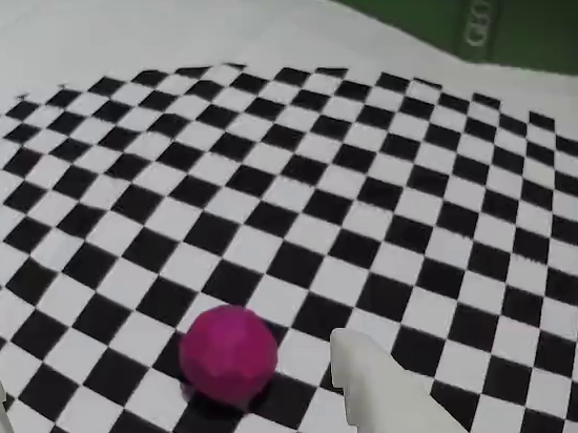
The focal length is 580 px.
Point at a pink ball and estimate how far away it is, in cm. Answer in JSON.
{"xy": [227, 354], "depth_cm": 18.2}
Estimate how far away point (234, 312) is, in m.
0.192
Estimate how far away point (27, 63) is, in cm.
35.3
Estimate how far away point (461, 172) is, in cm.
29.0
